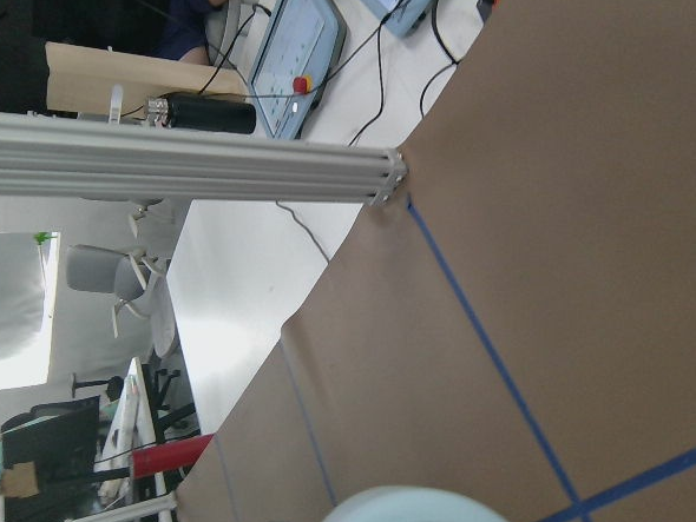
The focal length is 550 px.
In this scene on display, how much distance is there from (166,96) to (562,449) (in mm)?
1006

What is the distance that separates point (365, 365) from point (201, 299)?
3.137 ft

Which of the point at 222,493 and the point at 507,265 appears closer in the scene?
the point at 507,265

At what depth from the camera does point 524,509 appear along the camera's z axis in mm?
510

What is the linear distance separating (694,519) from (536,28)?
40.9cm

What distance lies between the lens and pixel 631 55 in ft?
1.331

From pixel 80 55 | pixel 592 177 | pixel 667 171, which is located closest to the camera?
pixel 667 171

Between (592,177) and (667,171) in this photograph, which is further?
(592,177)

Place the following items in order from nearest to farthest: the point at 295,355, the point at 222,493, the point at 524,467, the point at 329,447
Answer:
the point at 524,467 < the point at 329,447 < the point at 295,355 < the point at 222,493

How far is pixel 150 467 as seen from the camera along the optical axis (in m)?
1.347

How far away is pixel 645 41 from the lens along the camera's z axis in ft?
1.299

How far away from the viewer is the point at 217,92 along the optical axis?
1.214m

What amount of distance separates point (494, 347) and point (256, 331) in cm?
81.2

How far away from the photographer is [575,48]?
17.50 inches

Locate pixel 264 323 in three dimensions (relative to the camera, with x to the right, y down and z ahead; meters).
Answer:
(-0.185, 0.139, 1.221)

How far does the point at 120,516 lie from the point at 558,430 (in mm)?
1249

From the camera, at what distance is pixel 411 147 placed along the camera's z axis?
61.7cm

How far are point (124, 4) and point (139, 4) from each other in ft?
0.121

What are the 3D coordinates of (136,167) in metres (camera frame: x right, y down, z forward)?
(-0.182, -0.080, 0.471)

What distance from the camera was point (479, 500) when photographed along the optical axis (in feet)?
1.825

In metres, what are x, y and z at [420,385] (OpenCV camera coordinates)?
(0.083, 0.144, 0.627)

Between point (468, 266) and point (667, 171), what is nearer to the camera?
point (667, 171)

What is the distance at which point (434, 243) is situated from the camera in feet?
1.952
